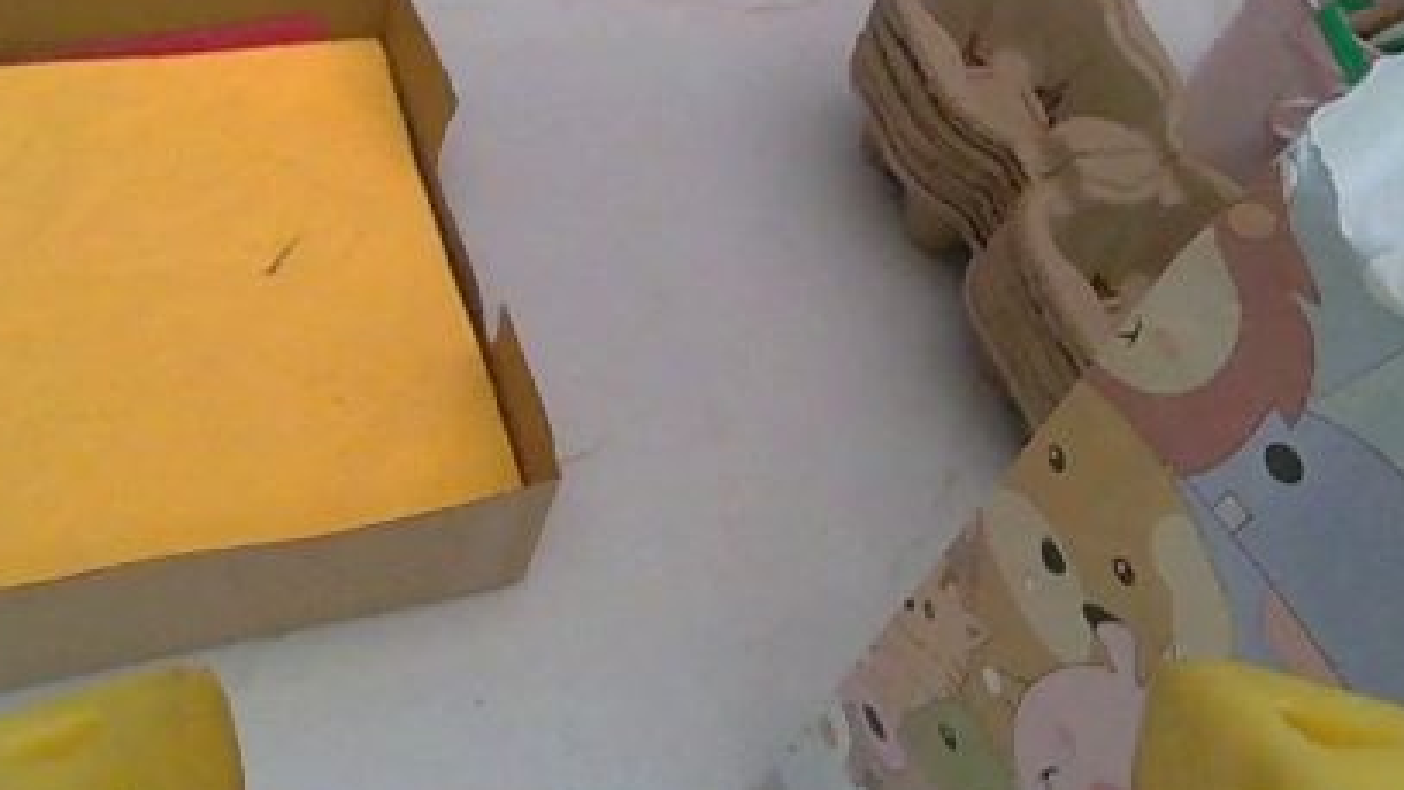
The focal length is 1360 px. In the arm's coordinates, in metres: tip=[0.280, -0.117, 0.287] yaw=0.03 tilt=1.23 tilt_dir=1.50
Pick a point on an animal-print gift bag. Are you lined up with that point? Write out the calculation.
Animal-print gift bag: at (1326, 463)
Where the gripper would land if lowered straight down: below the image
Gap right in the image ≈ 0.101 m
Gap up in the image ≈ 0.064 m
Image right, in the arm's axes = (cos(yaw), sin(yaw)) = (cos(0.03), sin(0.03)) = (1.000, 0.030)
Image up, in the arm's axes = (-sin(yaw), cos(yaw)) = (-0.030, 1.000)
Move = gap right · image right + gap up · image up = 0.101 · (1.000, 0.030) + 0.064 · (-0.030, 1.000) = (0.099, 0.067) m
Target = tip + move = (0.280, -0.117) + (0.099, 0.067) = (0.379, -0.050) m
Length of the move = √(0.099² + 0.067²) = 0.120 m
Lined up (within 0.02 m)? 0.120 ≥ 0.02, so no
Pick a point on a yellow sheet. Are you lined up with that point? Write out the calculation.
Yellow sheet: at (53, 319)
Where the gripper would land if lowered straight down: below the image
Gap right in the image ≈ -0.118 m
Gap up in the image ≈ 0.211 m
Image right, in the arm's axes = (cos(yaw), sin(yaw)) = (cos(0.03), sin(0.03)) = (1.000, 0.030)
Image up, in the arm's axes = (-sin(yaw), cos(yaw)) = (-0.030, 1.000)
Move = gap right · image right + gap up · image up = -0.118 · (1.000, 0.030) + 0.211 · (-0.030, 1.000) = (-0.124, 0.207) m
Target = tip + move = (0.280, -0.117) + (-0.124, 0.207) = (0.156, 0.090) m
Length of the move = √((-0.124)² + 0.207²) = 0.241 m
Lined up (within 0.02 m)? 0.241 ≥ 0.02, so no
